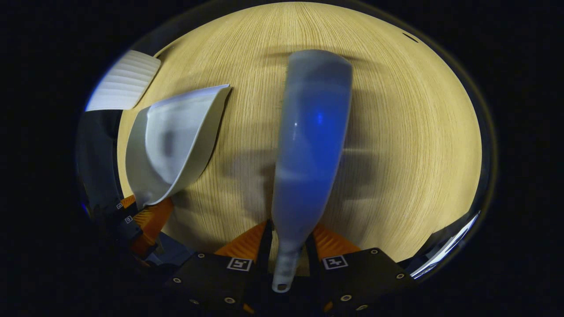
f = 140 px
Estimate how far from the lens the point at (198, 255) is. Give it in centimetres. approximately 6.0 cm
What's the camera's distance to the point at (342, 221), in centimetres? approximately 13.4 cm
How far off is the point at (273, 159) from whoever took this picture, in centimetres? approximately 13.1 cm
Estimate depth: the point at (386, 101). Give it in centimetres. approximately 10.1 cm
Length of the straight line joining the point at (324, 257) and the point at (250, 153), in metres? approximately 0.118 m
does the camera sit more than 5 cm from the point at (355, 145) yes
